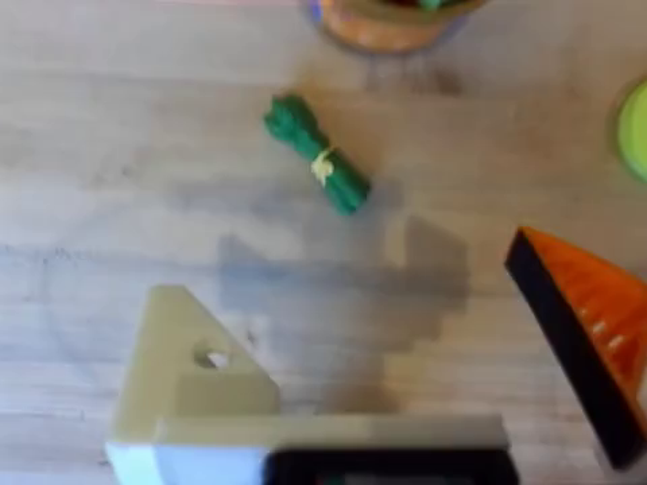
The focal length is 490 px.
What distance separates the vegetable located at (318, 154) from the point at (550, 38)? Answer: 210 mm
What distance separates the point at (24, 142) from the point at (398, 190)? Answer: 293 mm
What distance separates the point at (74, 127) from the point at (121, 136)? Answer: 38 mm
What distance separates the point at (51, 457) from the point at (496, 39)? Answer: 472 mm
